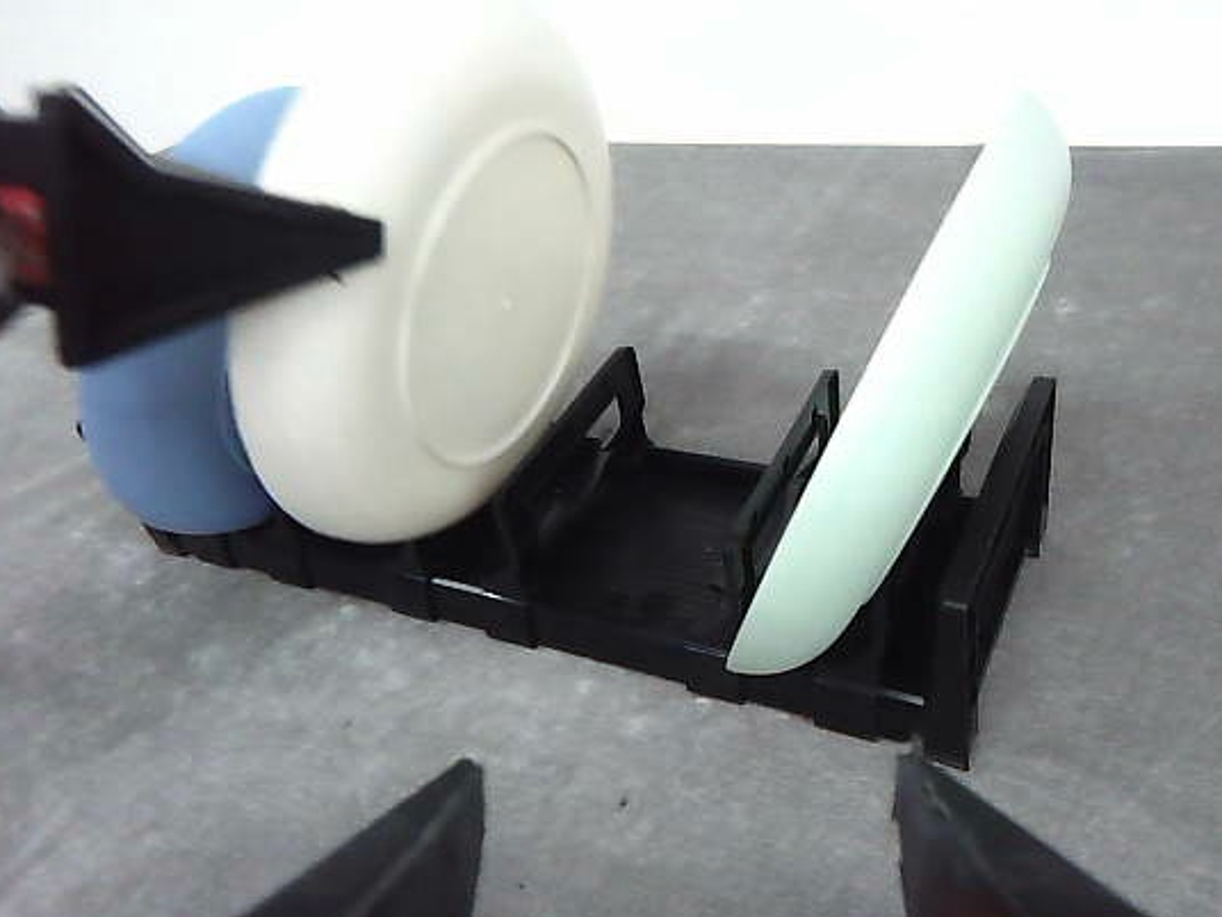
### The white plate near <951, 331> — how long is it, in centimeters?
16.7

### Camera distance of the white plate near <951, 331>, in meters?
0.244

